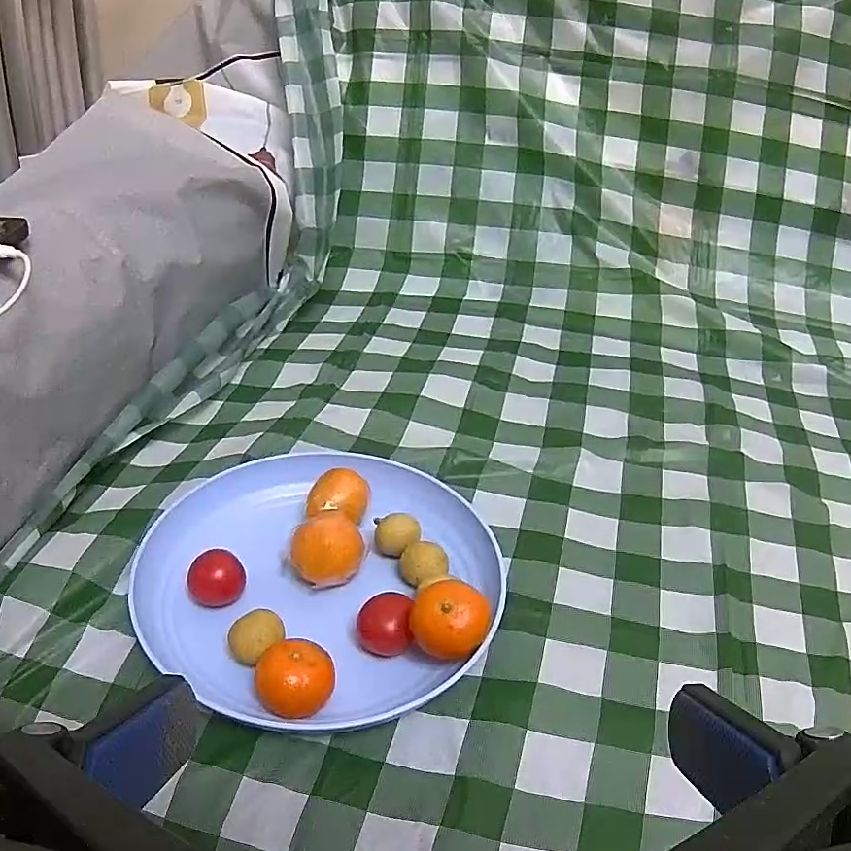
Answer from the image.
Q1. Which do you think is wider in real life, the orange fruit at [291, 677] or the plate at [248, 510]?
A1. The plate.

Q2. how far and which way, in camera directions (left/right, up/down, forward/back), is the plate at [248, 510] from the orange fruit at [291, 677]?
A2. 1.8 inches to the left / 3.0 inches up / 4.2 inches forward.

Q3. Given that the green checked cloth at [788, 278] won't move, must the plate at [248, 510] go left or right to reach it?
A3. Right.

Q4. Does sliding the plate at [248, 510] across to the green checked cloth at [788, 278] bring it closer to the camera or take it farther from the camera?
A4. Farther.

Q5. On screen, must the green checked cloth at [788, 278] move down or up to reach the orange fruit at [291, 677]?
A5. Down.

